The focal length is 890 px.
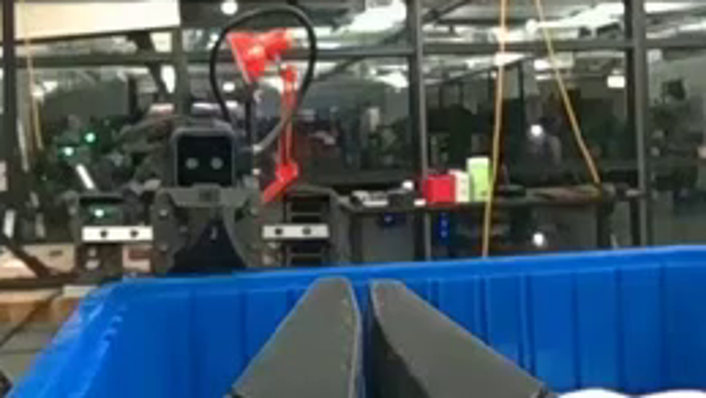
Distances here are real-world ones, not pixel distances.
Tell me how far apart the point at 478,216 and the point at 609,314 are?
4945 millimetres

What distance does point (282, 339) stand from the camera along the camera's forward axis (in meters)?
0.086

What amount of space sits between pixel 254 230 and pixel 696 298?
1.027ft

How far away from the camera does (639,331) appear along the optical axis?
64.1 centimetres

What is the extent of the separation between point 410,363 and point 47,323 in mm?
1926

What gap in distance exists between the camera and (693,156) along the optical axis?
5639 mm

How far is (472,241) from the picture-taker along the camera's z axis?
18.186 ft

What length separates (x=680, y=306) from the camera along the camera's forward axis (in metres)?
0.642

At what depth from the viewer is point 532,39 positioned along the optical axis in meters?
5.596

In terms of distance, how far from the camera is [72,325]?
447 mm

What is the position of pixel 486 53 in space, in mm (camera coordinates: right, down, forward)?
(821, -914, 5577)

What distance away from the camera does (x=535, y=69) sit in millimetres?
5599

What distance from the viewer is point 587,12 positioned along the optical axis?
18.449ft

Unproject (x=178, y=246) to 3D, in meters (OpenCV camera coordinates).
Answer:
(-0.117, 0.031, 0.586)

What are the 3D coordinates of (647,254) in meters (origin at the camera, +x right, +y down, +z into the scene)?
(0.209, 0.039, 0.651)
